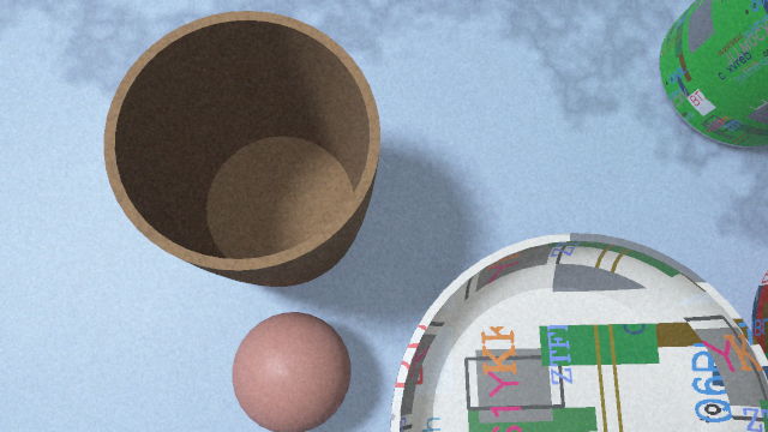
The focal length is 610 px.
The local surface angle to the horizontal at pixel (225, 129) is 85 degrees.
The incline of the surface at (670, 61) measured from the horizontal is 90 degrees.
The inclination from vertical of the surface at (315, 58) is 1 degree.
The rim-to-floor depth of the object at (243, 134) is 79 mm.
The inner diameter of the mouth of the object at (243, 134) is 66 mm.
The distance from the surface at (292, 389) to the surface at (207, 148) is 93 mm.
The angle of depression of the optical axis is 77 degrees.
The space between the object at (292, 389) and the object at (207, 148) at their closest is 9 mm.
